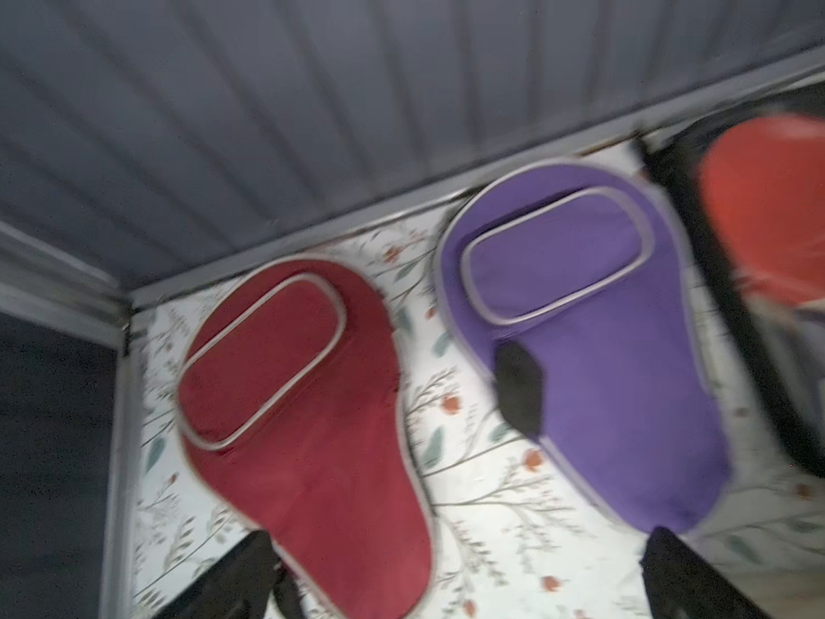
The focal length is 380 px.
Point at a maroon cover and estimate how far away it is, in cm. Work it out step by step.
Position in the image: (308, 430)
Edge pixels: (264, 267), (331, 608)
Apparent span = sqrt((331 - 264)**2 + (608 - 267)**2) = 348 px
Real span ~ 25.1 cm
Depth = focal length * real span / apparent span = 380 * 25.1 / 348 = 27.4 cm
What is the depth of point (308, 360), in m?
0.292
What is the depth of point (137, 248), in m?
0.379
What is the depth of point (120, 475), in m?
0.359
